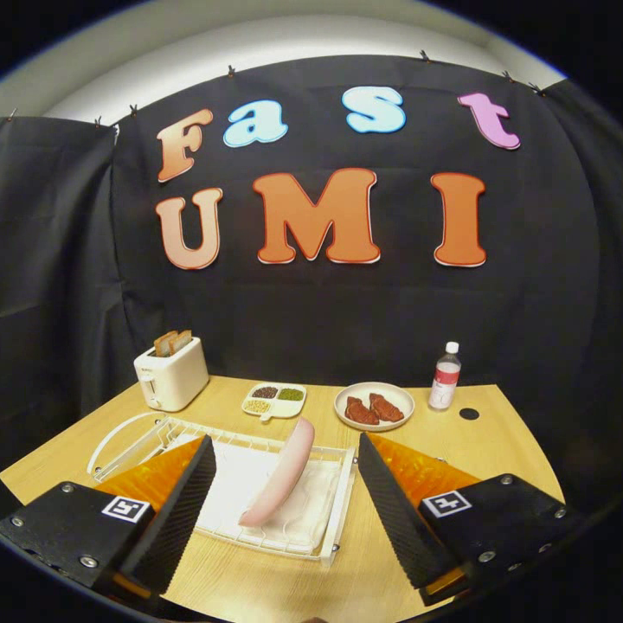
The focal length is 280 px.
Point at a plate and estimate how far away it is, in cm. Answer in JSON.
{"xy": [375, 422], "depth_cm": 55.1}
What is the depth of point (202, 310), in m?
0.911
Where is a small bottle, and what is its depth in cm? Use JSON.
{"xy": [445, 375], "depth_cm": 54.6}
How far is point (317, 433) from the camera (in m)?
0.557
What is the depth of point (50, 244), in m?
0.690
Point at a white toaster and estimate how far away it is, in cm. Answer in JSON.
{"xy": [171, 376], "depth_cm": 60.8}
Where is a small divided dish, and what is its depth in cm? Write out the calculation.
Location: (275, 400)
Edges: (242, 402), (305, 402)
Size in the image = 305 − 242 = 63 px
Real size ≈ 15.4 cm
Depth = focal length × real size / size in the image = 280 × 15.4 / 63 = 68.4 cm
